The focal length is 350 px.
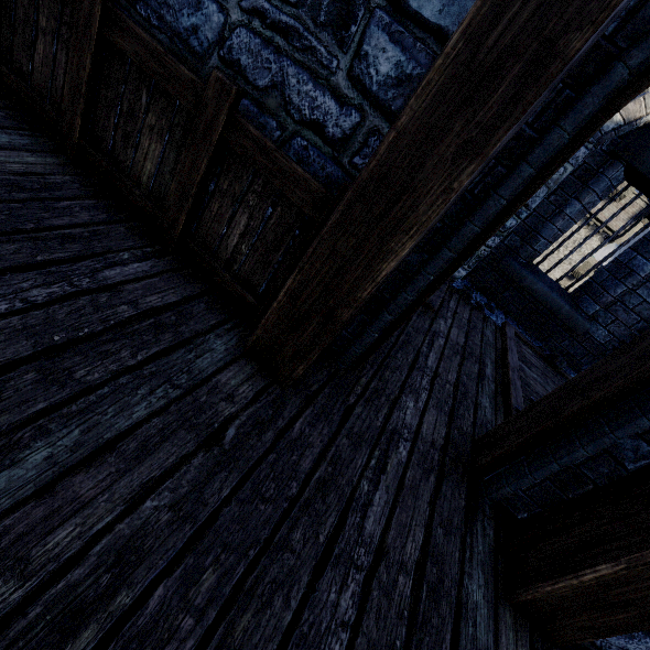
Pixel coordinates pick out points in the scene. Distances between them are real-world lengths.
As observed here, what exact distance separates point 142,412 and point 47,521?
0.51m

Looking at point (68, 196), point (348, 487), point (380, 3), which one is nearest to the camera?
point (380, 3)

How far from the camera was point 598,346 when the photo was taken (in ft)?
20.8

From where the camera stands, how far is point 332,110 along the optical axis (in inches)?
69.5

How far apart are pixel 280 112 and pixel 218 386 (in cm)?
149

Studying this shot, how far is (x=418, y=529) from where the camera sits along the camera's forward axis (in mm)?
2004

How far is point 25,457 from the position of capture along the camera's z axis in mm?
1227

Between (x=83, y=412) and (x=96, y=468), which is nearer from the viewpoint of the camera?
(x=96, y=468)

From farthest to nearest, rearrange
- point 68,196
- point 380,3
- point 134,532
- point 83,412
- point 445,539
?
point 68,196 > point 445,539 > point 380,3 > point 83,412 > point 134,532

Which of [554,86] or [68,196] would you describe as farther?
[68,196]

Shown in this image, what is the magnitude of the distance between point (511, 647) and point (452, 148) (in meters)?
2.44

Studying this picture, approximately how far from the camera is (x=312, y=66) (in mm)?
1736

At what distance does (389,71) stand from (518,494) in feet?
8.53

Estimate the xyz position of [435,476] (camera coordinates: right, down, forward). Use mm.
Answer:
(757, 1037, 2407)

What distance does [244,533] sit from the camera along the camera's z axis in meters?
1.46

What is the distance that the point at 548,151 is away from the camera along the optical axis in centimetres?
162

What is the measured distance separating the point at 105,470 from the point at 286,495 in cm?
80

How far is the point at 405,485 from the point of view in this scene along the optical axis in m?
2.19

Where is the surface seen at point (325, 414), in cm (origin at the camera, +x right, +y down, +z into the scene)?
(1, 57, 222)

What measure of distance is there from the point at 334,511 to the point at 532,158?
76.7 inches

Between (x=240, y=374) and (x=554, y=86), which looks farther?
(x=240, y=374)

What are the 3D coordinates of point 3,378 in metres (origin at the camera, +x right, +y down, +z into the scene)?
(-1.25, 0.21, 1.36)

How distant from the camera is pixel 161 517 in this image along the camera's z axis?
4.38 ft
